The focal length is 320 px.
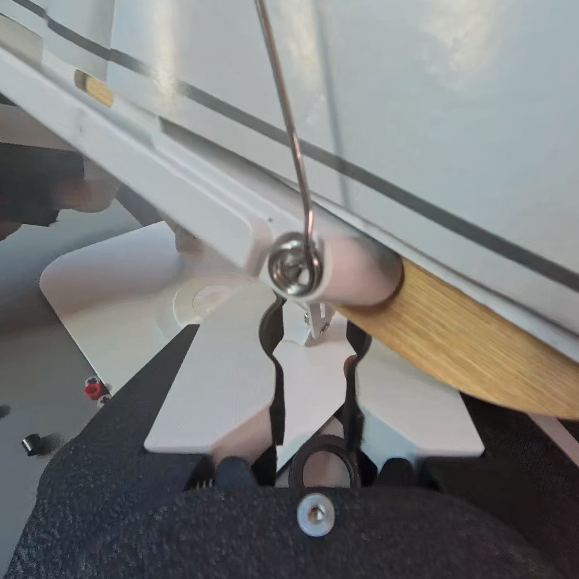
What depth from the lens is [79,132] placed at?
0.261 feet

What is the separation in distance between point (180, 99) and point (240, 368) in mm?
61

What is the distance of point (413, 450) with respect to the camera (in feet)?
0.198

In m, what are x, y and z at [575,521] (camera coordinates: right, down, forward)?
(0.048, 0.039, 0.048)

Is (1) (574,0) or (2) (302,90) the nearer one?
(1) (574,0)

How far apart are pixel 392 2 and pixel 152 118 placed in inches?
2.11

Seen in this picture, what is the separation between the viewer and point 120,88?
0.075 meters

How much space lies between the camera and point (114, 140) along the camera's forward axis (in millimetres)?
73

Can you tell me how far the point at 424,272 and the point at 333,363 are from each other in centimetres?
17.5

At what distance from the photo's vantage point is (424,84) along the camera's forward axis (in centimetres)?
4.7

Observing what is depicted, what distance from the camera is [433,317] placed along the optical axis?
0.063 metres

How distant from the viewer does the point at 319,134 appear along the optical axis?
2.27 inches

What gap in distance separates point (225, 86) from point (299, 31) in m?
0.017

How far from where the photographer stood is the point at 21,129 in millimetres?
157

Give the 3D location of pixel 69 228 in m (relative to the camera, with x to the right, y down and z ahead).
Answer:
(-0.183, -0.052, 0.288)

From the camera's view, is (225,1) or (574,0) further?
(225,1)
